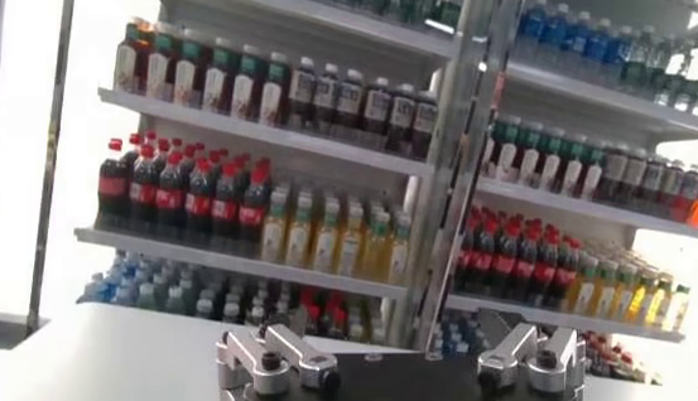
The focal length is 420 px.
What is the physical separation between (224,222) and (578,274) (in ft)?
3.54

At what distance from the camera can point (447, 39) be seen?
1.18 meters

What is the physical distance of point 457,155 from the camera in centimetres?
104.5

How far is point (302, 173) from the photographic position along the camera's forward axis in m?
1.45

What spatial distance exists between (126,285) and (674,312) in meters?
1.72

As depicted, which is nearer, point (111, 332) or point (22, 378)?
point (22, 378)

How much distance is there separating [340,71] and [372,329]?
0.84m

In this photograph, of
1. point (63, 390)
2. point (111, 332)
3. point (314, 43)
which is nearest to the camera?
point (63, 390)

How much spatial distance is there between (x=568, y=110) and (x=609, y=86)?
0.19 meters

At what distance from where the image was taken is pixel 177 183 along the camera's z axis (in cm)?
110.4

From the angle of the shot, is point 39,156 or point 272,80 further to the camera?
point 39,156

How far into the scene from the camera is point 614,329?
1.26 meters

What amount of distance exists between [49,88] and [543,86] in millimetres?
1755

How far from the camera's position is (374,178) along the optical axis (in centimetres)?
148.9

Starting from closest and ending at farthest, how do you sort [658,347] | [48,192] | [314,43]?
1. [48,192]
2. [314,43]
3. [658,347]

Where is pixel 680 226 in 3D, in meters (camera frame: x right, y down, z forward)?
(1.060, 0.082, 1.264)

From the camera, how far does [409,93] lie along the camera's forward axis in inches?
46.35

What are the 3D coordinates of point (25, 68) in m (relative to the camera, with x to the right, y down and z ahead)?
(-1.192, -0.485, 1.607)

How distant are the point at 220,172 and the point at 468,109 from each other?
68.5cm

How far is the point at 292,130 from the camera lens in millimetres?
1146

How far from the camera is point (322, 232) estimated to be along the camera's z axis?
1157 millimetres

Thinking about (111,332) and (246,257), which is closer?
(111,332)

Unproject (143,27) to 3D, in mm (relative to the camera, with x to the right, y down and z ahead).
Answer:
(-515, -434, 1080)
